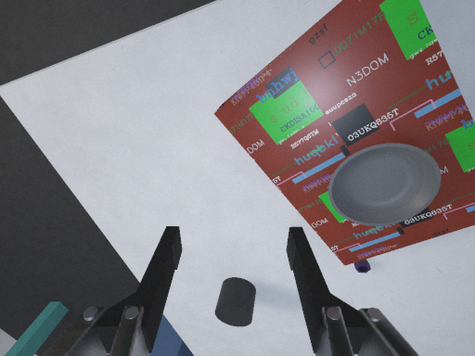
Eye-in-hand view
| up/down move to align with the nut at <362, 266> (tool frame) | Down: 154 millimetres. |
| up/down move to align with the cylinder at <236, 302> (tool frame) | Down: 225 millimetres. |
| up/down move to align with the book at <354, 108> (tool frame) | Up: 55 millimetres. |
